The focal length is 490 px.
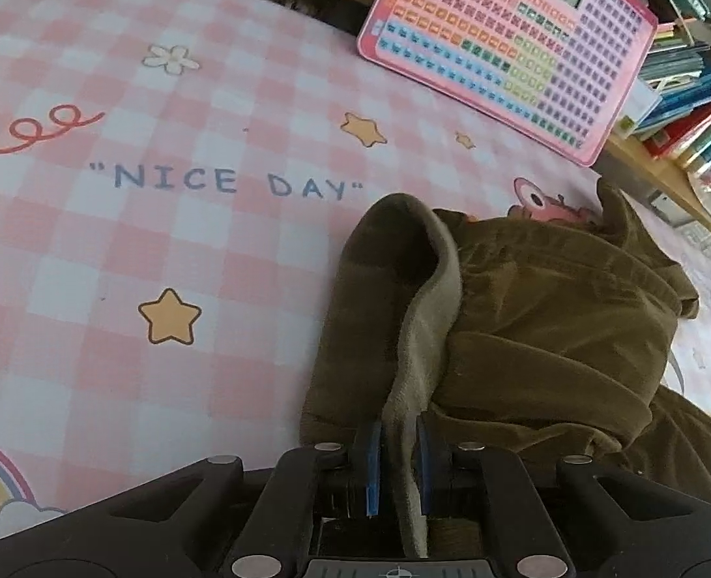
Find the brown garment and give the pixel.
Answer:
[537,333]

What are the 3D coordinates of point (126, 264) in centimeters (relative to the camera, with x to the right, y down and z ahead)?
(-9.6, -1.1, 18.8)

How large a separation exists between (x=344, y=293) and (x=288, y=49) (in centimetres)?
23.2

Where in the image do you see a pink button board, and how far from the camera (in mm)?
(503, 13), 391 mm

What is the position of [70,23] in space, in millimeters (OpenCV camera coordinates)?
(-195, -177, 250)

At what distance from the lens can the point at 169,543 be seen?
63 mm

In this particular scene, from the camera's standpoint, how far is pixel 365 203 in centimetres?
28.1

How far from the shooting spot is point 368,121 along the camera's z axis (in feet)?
1.100

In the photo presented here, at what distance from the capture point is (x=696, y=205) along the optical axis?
625 millimetres

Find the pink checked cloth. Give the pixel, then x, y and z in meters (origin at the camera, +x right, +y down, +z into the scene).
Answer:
[73,248], at (-0.119, -0.018, 0.179)

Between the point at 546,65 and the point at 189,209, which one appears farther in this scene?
the point at 546,65

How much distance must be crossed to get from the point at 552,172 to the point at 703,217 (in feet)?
1.262

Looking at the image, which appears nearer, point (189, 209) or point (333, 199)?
point (189, 209)

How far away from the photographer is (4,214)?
0.169 meters

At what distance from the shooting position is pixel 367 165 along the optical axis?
30.4 cm

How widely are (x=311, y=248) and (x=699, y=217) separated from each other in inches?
26.58

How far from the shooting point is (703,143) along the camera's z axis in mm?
644

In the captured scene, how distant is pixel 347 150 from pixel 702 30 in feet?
1.941

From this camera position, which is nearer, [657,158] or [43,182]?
[43,182]

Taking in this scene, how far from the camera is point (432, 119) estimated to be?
1.259 feet
